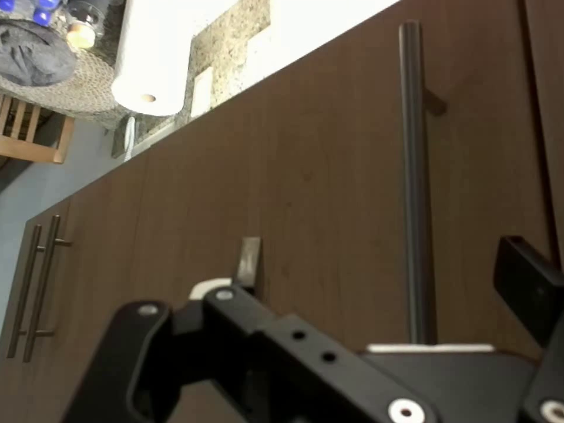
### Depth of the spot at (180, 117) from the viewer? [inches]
around 46.7 inches

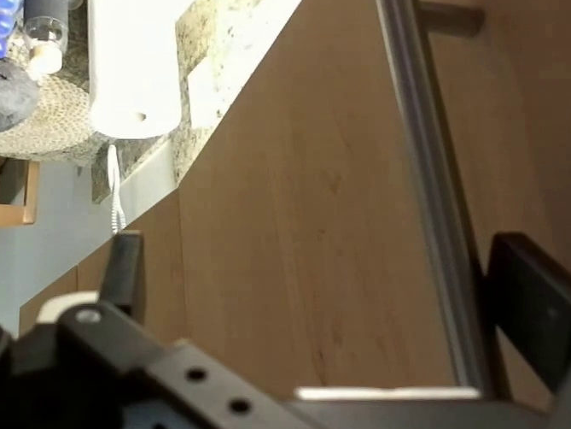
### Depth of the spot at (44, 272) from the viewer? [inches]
around 76.6 inches

